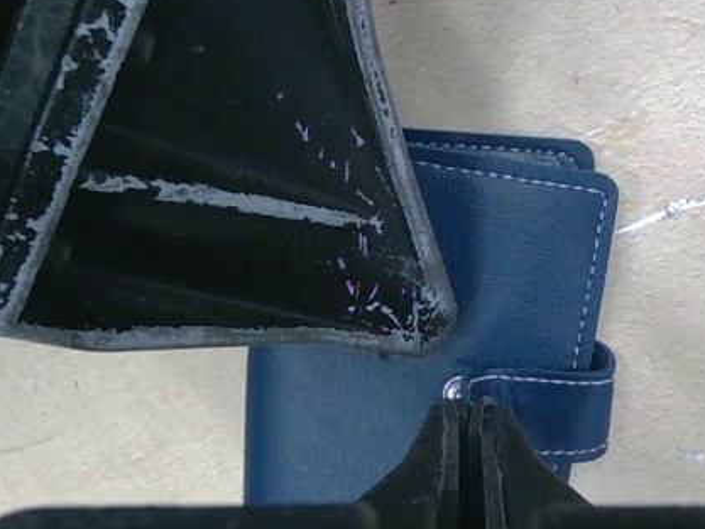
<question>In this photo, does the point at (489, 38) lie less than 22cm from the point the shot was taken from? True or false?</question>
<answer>true</answer>
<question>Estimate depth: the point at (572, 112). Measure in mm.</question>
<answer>156mm</answer>
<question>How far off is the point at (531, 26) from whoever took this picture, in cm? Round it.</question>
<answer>16cm</answer>
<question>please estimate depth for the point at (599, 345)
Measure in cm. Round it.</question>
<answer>16cm</answer>
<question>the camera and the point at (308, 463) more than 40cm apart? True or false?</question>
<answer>false</answer>
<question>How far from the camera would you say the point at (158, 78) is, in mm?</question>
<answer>99mm</answer>
